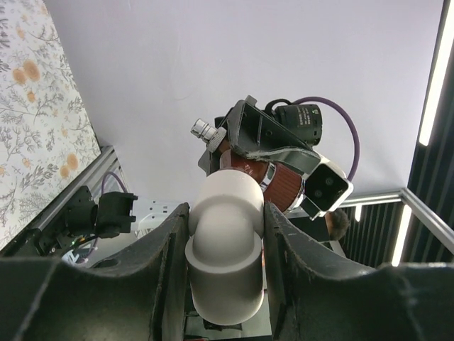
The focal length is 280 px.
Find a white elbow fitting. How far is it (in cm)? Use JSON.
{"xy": [223, 251], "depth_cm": 11.4}
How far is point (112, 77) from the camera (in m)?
0.74
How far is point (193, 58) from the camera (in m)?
0.73
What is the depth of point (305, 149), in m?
0.27
